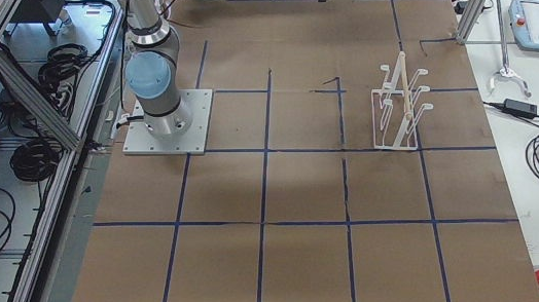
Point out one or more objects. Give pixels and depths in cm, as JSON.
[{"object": "black power adapter", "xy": [513, 106], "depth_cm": 133.4}, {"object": "blue teach pendant", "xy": [538, 26], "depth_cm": 151.5}, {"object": "metal claw tool", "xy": [505, 72], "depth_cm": 140.9}, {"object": "white wire cup rack", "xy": [395, 116], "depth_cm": 123.4}]
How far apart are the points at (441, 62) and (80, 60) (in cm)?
206.0
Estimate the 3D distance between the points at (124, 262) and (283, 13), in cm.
106.8
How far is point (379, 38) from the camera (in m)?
1.424
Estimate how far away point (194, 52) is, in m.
1.391
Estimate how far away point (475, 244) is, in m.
1.026
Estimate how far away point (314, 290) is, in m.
0.974
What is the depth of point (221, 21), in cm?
147.5
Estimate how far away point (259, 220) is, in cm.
106.6
